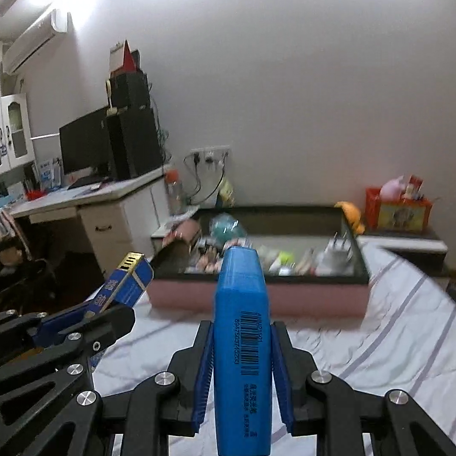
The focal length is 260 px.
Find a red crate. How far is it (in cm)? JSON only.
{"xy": [404, 215], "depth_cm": 105.6}
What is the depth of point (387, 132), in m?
1.056
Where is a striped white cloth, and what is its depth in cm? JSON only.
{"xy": [414, 341], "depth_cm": 22.8}
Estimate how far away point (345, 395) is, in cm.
6.8
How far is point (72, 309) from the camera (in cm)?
12.5
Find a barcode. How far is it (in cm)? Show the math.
Location: (251, 320)
Opposite edges: (250, 311), (250, 375)
Size in pixels = 375 - 311 = 64 px
True size: about 2.7 cm
Depth = focal length * true size / size in pixels = 260 * 2.7 / 64 = 11.0 cm
